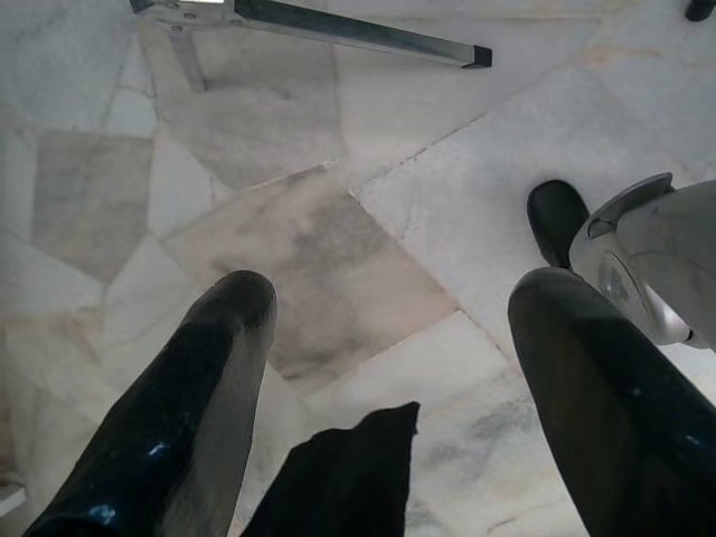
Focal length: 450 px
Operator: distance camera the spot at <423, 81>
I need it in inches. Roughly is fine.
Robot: ~23 inches
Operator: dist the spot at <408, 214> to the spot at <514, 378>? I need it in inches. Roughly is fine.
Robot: ~11 inches
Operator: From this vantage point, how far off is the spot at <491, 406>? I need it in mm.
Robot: ~660 millimeters
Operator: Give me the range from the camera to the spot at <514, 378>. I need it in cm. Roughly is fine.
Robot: ~64 centimeters
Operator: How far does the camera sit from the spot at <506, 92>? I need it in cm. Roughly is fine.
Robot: ~57 centimeters
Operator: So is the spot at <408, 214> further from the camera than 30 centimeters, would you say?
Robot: yes
